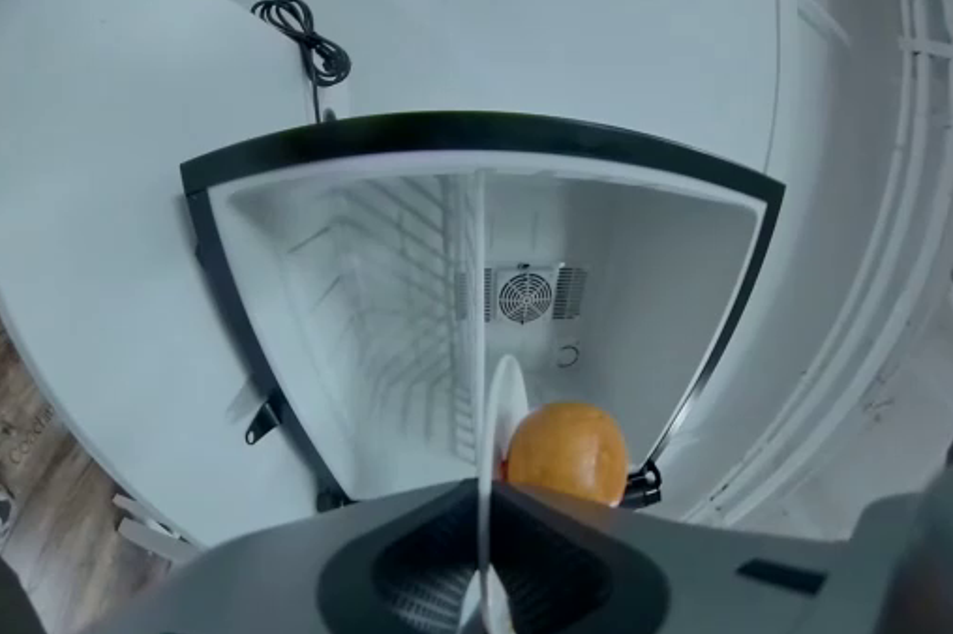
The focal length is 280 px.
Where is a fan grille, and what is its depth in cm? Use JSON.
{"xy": [524, 299], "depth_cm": 41.9}
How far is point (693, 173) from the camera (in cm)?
15.4
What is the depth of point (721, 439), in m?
1.61
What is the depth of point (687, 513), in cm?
194.3
